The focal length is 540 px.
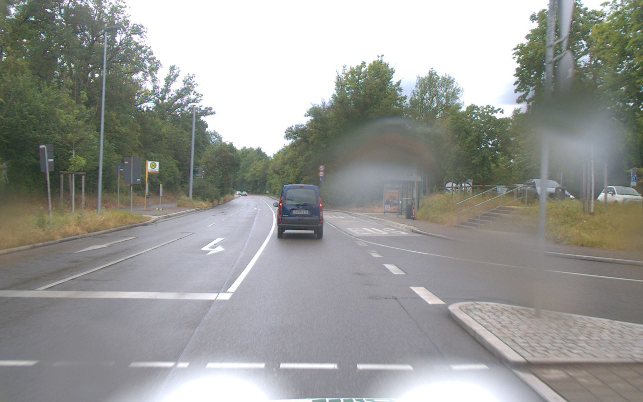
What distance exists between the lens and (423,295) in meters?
8.19

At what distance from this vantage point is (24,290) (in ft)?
27.9

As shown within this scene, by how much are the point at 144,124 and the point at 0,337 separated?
65.9 meters

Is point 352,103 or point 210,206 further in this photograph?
point 352,103

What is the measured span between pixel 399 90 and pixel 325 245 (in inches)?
1883

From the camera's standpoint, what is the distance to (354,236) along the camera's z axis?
65.9 feet

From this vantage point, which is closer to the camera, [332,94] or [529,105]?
[529,105]

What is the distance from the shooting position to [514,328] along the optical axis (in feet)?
19.1

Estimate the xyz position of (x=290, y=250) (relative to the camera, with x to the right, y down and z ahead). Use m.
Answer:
(-0.97, 1.37, 14.64)

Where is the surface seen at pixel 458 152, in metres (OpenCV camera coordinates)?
(6.96, -2.27, 28.54)

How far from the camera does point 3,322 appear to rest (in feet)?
20.9

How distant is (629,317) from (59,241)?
14.8 meters

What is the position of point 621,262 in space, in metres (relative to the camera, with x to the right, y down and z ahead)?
(6.91, 1.45, 12.68)

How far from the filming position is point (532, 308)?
6.98 meters

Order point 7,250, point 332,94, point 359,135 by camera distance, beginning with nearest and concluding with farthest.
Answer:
1. point 7,250
2. point 359,135
3. point 332,94

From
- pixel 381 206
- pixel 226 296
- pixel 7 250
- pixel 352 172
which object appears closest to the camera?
pixel 226 296

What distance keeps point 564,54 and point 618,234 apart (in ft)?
38.0

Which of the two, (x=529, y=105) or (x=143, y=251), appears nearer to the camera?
(x=143, y=251)

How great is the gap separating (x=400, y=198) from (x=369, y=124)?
2333 cm

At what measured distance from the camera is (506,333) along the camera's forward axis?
562 cm

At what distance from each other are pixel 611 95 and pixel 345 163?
36.7 metres

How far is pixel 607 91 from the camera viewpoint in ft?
61.8

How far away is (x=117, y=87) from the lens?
4949 centimetres
